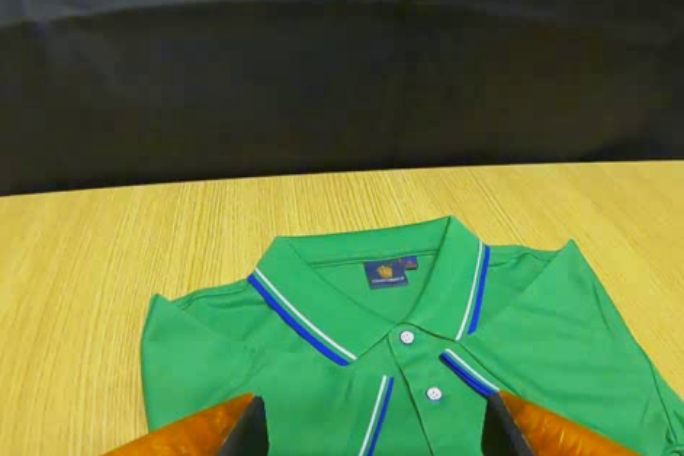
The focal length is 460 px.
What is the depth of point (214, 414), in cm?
12.7
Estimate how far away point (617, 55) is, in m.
0.407
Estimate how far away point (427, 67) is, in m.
0.378
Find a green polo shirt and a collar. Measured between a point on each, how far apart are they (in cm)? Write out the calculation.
Green polo shirt: at (384, 324), depth ≈ 26.6 cm
Collar: at (312, 305), depth ≈ 27.2 cm
Difference in the image plane ≈ 4.4 cm
Depth difference = 27.2 - 26.6 = 0.6 cm
Distance = sqrt(difference in the image plane^2 + depth difference^2) = sqrt(4.4^2 + 0.6^2) = 4.4 cm
